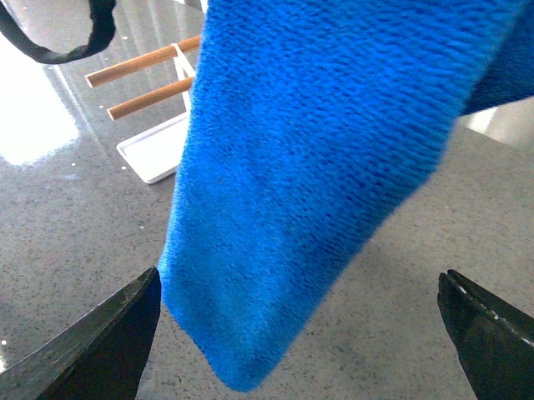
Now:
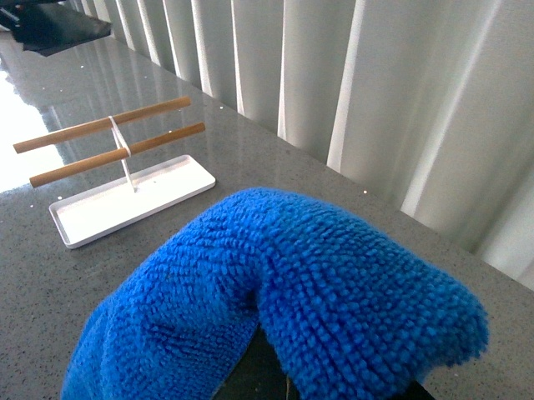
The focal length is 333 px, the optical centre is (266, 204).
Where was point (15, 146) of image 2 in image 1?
[90, 78]
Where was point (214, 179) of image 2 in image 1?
hidden
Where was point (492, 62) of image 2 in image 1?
out of view
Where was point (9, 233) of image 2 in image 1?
[85, 174]
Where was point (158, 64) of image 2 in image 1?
[181, 2]
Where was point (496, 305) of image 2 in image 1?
out of view
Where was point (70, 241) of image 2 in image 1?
[146, 177]
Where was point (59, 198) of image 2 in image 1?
[123, 139]
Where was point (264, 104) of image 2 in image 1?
hidden
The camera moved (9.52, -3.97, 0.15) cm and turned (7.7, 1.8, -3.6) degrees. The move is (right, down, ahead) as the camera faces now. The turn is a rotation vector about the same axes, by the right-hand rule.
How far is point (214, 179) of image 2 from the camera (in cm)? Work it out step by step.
Same point in image 1: hidden, so can't triangulate
Estimated depth: about 58.6 cm
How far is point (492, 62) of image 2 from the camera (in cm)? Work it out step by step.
Same point in image 1: out of view, so can't triangulate
Estimated depth: about 36.1 cm
